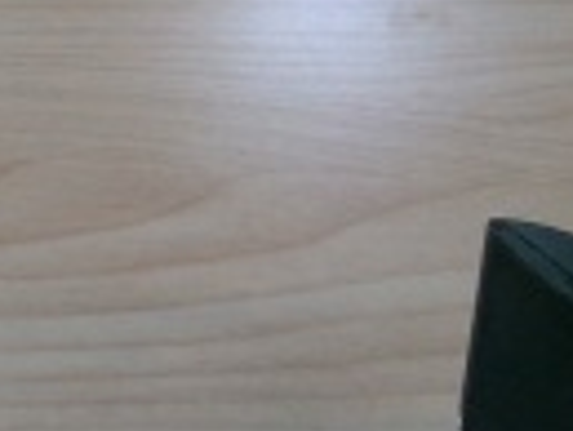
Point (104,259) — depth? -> 21.2 cm.
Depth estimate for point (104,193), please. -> 22.6 cm.
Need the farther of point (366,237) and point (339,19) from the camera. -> Point (339,19).
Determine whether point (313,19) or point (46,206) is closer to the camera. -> Point (46,206).
